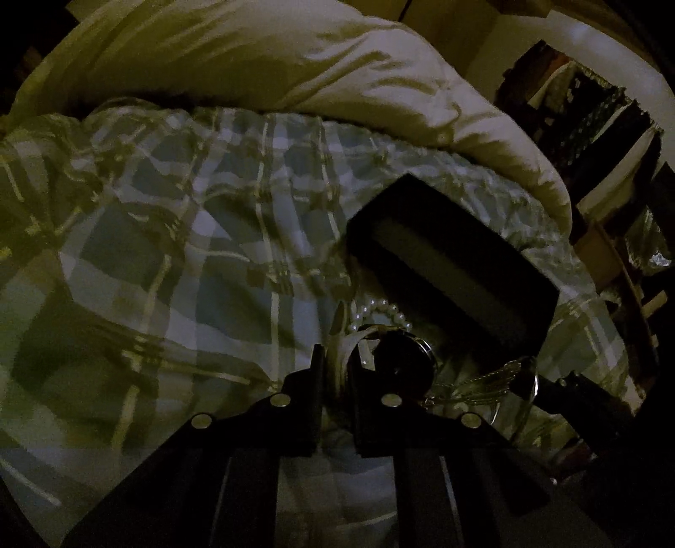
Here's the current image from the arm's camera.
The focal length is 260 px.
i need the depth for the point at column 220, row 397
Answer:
roughly 12.3 cm
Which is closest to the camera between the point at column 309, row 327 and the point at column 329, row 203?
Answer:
the point at column 309, row 327
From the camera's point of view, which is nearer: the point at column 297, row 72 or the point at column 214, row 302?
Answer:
the point at column 214, row 302
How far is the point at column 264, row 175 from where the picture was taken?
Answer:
roughly 26.0 cm
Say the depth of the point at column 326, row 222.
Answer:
roughly 24.2 cm
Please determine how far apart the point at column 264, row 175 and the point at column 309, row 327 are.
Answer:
roughly 18.2 cm
